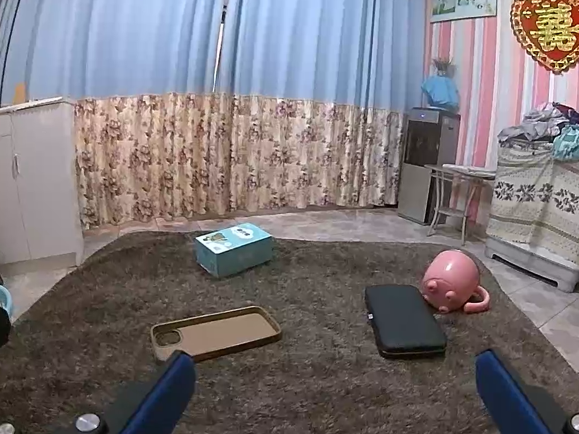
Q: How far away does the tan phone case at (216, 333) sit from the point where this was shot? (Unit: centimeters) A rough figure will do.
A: 38 cm
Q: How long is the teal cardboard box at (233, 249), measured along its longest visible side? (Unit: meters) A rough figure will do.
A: 0.13 m
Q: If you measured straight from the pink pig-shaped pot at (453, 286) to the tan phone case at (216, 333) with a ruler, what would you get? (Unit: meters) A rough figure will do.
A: 0.31 m
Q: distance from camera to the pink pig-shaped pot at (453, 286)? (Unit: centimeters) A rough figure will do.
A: 45 cm
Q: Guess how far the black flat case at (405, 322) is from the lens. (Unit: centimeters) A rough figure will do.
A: 41 cm
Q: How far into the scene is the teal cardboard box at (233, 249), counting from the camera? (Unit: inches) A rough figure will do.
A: 20 in
